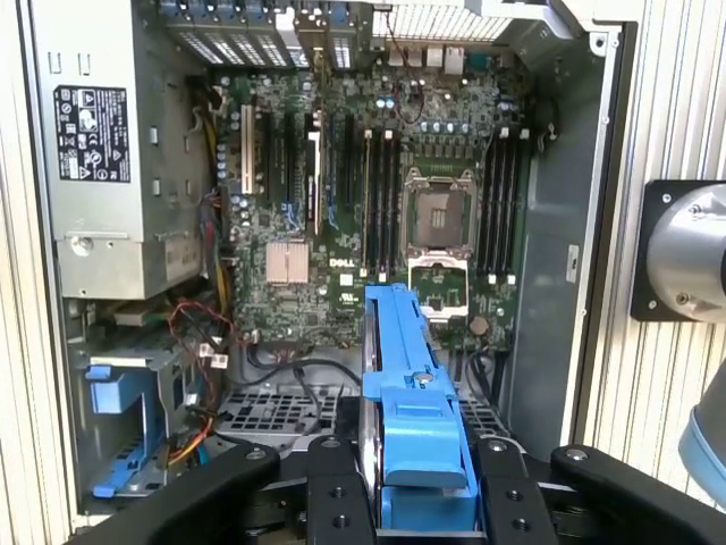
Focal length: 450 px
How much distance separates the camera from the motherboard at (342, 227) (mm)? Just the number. 479
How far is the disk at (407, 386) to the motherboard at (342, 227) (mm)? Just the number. 367
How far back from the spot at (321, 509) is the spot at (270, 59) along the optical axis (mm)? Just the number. 335
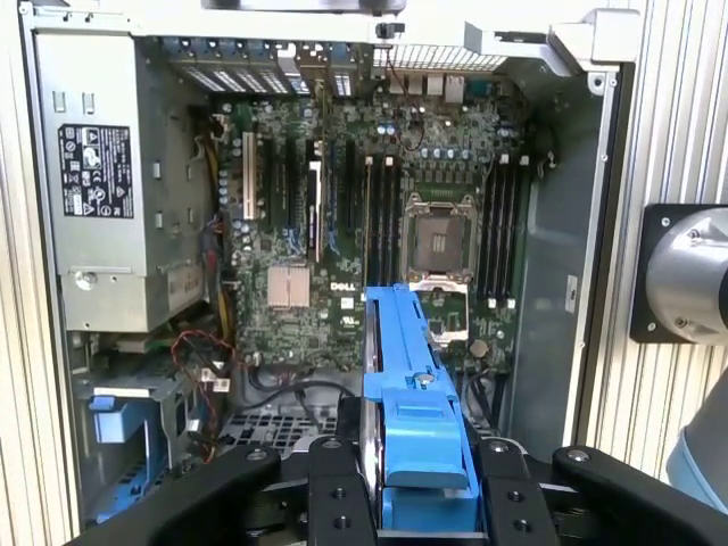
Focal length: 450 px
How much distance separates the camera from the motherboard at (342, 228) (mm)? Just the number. 478
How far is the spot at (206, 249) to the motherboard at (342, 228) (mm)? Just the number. 142
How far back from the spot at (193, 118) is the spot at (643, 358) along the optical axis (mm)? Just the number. 129
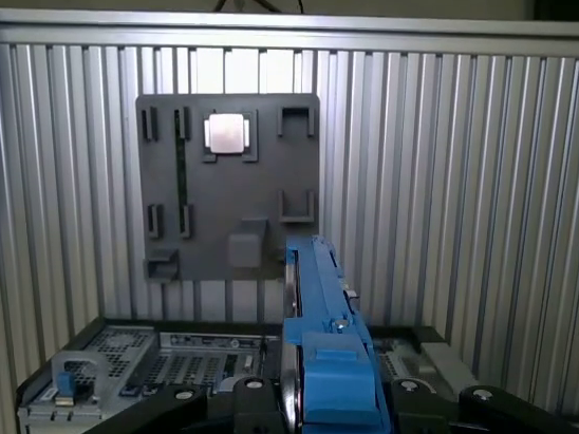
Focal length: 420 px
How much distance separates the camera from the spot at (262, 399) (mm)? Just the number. 104
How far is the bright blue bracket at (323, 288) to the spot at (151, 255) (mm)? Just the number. 343
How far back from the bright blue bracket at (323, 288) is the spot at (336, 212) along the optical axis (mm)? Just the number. 330
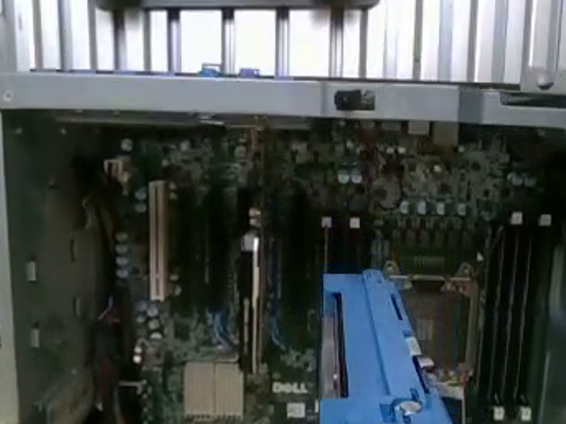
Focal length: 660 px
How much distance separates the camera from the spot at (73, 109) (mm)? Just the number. 330
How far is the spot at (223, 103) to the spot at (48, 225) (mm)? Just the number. 143
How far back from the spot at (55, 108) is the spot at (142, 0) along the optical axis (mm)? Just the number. 155
